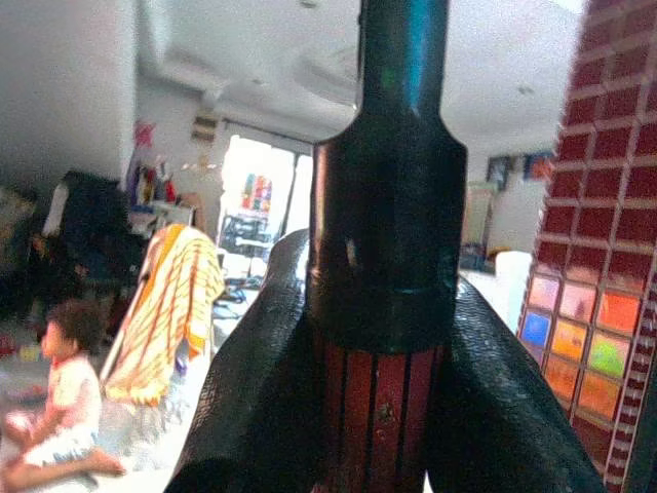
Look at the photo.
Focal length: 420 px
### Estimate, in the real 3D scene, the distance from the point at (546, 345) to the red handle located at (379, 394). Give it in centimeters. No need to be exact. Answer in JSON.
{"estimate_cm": 61}

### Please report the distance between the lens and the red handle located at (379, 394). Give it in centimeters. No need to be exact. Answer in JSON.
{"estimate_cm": 6}

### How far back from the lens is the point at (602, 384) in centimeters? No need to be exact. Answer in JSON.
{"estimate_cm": 50}

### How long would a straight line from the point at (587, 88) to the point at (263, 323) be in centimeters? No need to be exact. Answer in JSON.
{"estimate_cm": 68}

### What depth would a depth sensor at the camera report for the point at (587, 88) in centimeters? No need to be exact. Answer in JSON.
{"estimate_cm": 59}

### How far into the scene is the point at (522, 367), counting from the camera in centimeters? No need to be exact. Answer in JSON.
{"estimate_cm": 6}

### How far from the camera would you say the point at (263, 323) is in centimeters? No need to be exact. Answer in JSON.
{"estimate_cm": 6}

